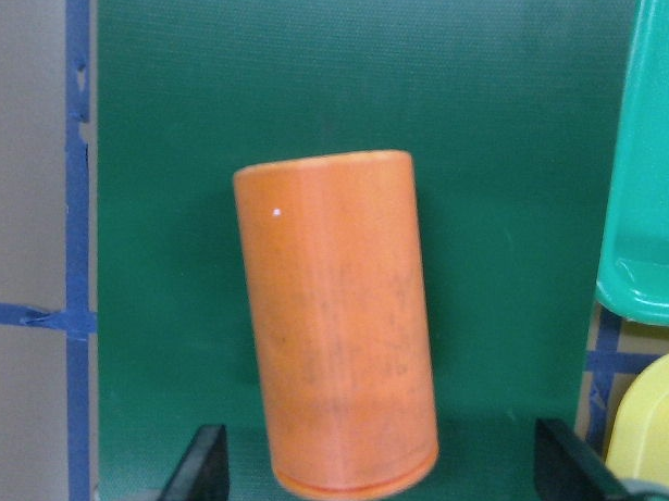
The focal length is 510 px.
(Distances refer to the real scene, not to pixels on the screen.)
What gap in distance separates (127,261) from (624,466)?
0.663 ft

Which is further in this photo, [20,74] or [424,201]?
[20,74]

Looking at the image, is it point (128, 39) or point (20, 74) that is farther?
point (20, 74)

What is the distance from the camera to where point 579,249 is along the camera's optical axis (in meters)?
0.148

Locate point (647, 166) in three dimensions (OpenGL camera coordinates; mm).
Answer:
(132, 35, -210)

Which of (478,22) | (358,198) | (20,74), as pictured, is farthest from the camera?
(20,74)

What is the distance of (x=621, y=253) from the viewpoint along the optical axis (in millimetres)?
215

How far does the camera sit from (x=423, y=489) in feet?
0.526

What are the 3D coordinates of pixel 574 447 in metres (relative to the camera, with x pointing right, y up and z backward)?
(0.060, -0.049, -0.125)

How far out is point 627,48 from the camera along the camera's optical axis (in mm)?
139

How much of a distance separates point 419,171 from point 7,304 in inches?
7.62

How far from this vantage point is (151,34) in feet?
0.460

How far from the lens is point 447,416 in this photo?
15.7cm

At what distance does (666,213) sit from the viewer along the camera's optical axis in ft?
0.699

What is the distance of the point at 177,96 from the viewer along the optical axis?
0.143m

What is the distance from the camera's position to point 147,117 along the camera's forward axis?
0.143 m

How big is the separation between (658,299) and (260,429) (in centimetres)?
15.8

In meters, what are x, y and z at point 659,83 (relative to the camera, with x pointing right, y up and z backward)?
(0.134, 0.069, -0.205)

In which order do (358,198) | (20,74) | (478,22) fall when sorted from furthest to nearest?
(20,74)
(478,22)
(358,198)

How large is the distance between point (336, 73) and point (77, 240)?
144 millimetres

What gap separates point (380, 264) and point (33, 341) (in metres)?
0.187

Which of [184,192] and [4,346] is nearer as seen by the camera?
[184,192]

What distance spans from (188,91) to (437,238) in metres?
0.082
